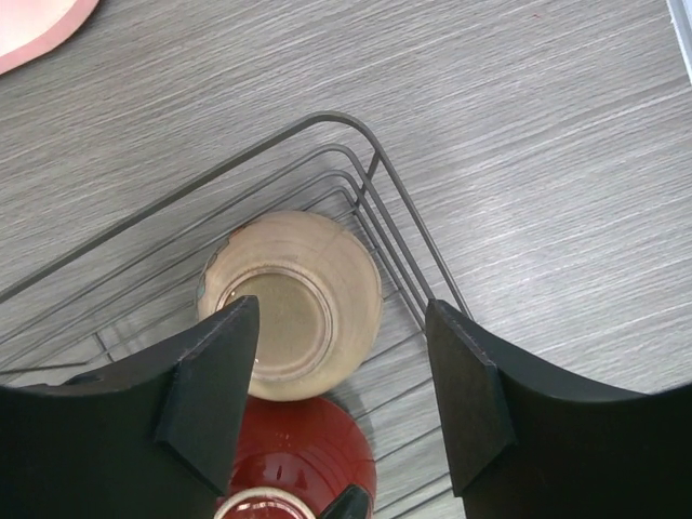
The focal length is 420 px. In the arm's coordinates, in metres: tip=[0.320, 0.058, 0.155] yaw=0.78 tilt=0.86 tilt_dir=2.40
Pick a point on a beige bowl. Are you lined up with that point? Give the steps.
Beige bowl: pixel (314, 276)
Spot straight below the gripper: (349, 292)
Gap right in the picture ≈ -0.017 m
Gap up in the picture ≈ 0.008 m
Picture right, in the arm's axes = (cos(yaw), sin(yaw)) = (cos(0.78), sin(0.78)) = (0.711, 0.703)
Picture up, in the arm's axes = (-sin(yaw), cos(yaw)) = (-0.703, 0.711)
Move = gap right × picture right + gap up × picture up = -0.017 × (0.711, 0.703) + 0.008 × (-0.703, 0.711) = (-0.018, -0.006) m
Target = tip + move = (0.320, 0.058) + (-0.018, -0.006) = (0.302, 0.052) m
Length of the move = √((-0.018)² + (-0.006)²) = 0.019 m
Lined up (within 0.02 m)? 0.019 < 0.02, so yes
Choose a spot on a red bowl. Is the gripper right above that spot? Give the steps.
Red bowl: pixel (301, 451)
Spot straight below the gripper: (349, 292)
Gap right in the picture ≈ -0.027 m
Gap up in the picture ≈ -0.091 m
Picture right, in the arm's axes = (cos(yaw), sin(yaw)) = (cos(0.78), sin(0.78)) = (0.711, 0.703)
Picture up, in the arm's axes = (-sin(yaw), cos(yaw)) = (-0.703, 0.711)
Move = gap right × picture right + gap up × picture up = -0.027 × (0.711, 0.703) + (-0.091) × (-0.703, 0.711) = (0.045, -0.084) m
Target = tip + move = (0.320, 0.058) + (0.045, -0.084) = (0.365, -0.026) m
Length of the move = √(0.045² + (-0.084)²) = 0.095 m
Lined up (within 0.02 m)? 0.095 ≥ 0.02, so no
